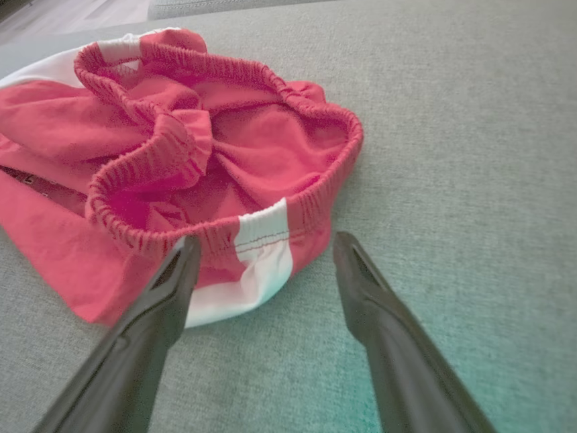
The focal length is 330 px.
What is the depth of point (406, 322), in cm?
7.2
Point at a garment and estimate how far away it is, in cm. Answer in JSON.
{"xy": [131, 160], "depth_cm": 13.4}
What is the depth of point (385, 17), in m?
0.265
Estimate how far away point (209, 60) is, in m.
0.176
